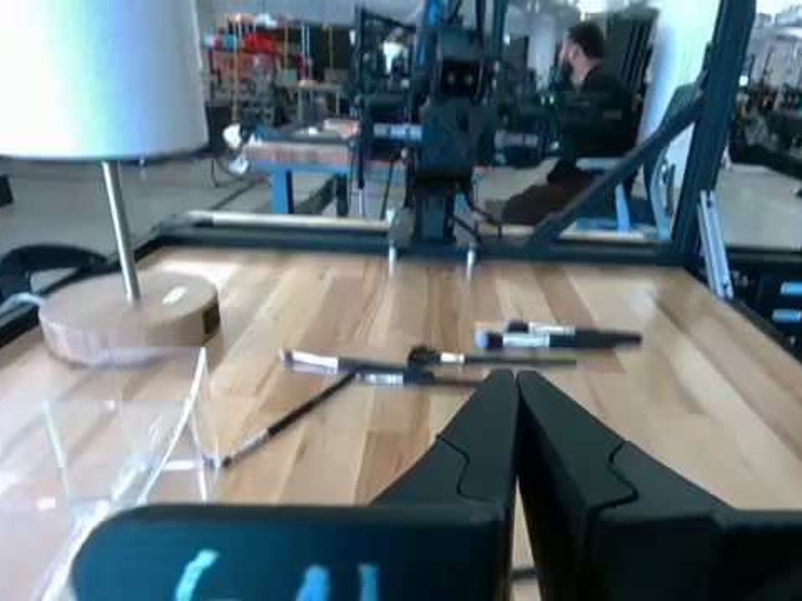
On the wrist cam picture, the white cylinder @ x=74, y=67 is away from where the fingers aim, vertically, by 8 cm up.
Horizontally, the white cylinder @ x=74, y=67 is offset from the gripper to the left.
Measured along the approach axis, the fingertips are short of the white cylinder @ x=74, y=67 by 30 cm.
